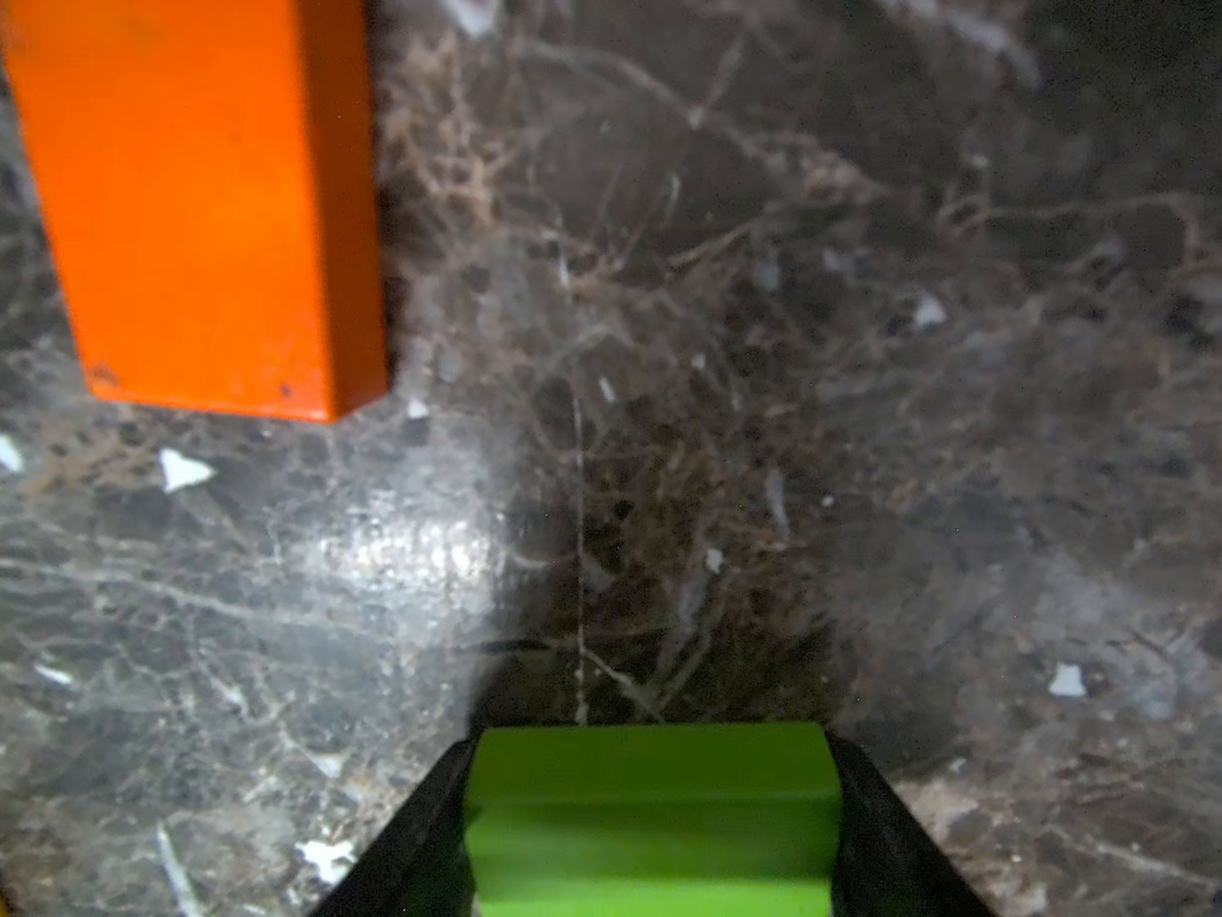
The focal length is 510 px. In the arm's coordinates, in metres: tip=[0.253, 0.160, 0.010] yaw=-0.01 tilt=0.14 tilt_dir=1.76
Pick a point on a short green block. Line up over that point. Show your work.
Short green block: at (619, 819)
Where the gripper would land: (648, 760)
Error right in the picture: about -0.004 m
Error up in the picture: about 0.007 m, ignoring height (the point only appears below the landing spot because of the viewpoint)
Picture right, in the arm's axes = (cos(yaw), sin(yaw)) = (cos(-0.01), sin(-0.01)) = (1.000, -0.010)
Picture up, in the arm's axes = (-sin(yaw), cos(yaw)) = (0.010, 1.000)
Move = error right * picture right + error up * picture up = -0.004 * (1.000, -0.010) + 0.007 * (0.010, 1.000) = (-0.004, 0.007) m
Target = tip + move = (0.253, 0.160) + (-0.004, 0.007) = (0.249, 0.167) m
Length of the move = sqrt((-0.004)^2 + 0.007^2) = 0.008 m
Lined up before the move (within 0.02 m)? 0.008 < 0.02, so yes
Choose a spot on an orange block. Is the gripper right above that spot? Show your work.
Orange block: at (196, 109)
Where the gripper would land: (648, 760)
Error right in the picture: about -0.046 m
Error up in the picture: about 0.094 m
Picture right, in the arm's axes = (cos(yaw), sin(yaw)) = (cos(-0.01), sin(-0.01)) = (1.000, -0.010)
Picture up, in the arm's axes = (-sin(yaw), cos(yaw)) = (0.010, 1.000)
Move = error right * picture right + error up * picture up = -0.046 * (1.000, -0.010) + 0.094 * (0.010, 1.000) = (-0.045, 0.094) m
Target = tip + move = (0.253, 0.160) + (-0.045, 0.094) = (0.208, 0.254) m
Length of the move = sqrt((-0.045)^2 + 0.094^2) = 0.104 m
Lined up (within 0.02 m)? 0.104 >= 0.02, so no
